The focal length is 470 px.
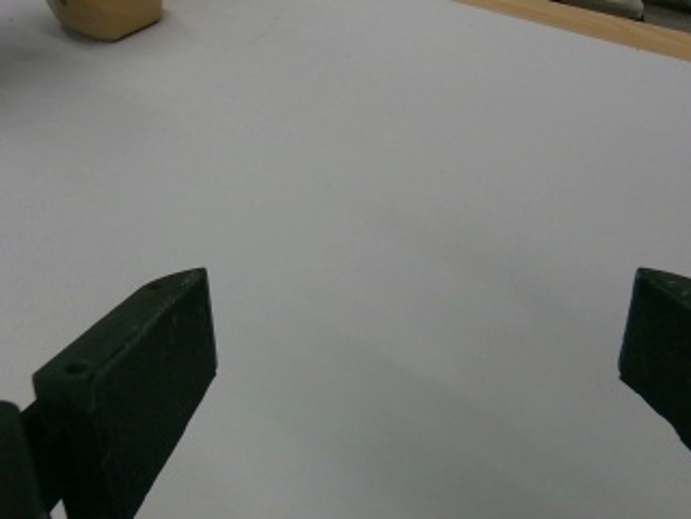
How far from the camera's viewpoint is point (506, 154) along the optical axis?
0.246 m

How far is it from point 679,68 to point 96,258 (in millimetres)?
363

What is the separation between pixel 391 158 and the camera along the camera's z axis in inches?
9.77

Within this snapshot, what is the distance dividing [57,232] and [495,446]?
0.212 metres

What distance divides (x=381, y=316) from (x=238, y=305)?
0.191ft

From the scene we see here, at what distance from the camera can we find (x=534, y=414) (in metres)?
0.157

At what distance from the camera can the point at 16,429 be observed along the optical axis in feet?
0.188

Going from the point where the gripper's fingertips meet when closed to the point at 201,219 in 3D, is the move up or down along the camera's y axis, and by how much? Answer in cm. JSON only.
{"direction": "up", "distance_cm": 2.5}

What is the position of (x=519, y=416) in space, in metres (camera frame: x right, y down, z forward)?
(0.060, 0.054, 0.157)

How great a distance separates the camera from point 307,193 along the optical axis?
0.770ft

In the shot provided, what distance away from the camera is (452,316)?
18.4 cm

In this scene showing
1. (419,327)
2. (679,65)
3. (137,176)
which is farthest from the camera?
(679,65)

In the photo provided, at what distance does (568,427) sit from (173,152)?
23.0 centimetres

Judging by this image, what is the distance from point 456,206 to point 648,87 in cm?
17.0

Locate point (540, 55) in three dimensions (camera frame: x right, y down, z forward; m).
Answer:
(0.134, -0.139, 0.311)

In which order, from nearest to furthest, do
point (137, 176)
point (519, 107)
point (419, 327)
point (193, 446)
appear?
1. point (193, 446)
2. point (419, 327)
3. point (137, 176)
4. point (519, 107)

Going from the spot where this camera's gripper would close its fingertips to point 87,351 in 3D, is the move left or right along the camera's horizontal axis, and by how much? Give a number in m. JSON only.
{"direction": "left", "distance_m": 0.051}

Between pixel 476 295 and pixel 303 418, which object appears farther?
pixel 476 295

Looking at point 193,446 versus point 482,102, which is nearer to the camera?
point 193,446

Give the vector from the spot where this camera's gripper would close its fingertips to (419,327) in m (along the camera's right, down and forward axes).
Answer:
(0.013, 0.020, 0.071)

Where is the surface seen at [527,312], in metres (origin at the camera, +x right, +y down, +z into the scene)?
(0.073, 0.021, 0.183)

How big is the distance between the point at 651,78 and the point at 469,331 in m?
0.233

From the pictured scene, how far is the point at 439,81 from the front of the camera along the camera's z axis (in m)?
0.296

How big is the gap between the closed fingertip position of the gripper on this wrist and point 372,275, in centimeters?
8.8

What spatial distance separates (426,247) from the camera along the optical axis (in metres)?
0.208

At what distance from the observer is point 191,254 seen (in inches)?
8.40

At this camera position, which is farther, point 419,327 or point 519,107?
point 519,107
